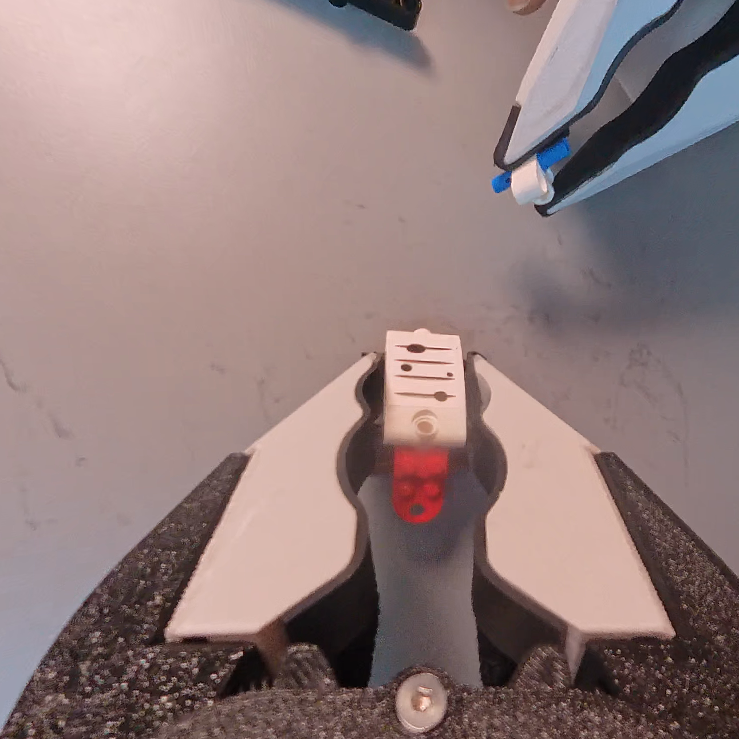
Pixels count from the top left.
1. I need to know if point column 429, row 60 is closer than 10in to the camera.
yes
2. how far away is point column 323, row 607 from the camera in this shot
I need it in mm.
65mm
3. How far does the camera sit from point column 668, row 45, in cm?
15.3cm
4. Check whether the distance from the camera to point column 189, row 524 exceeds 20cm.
no
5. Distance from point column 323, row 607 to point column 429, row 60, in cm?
18.4cm
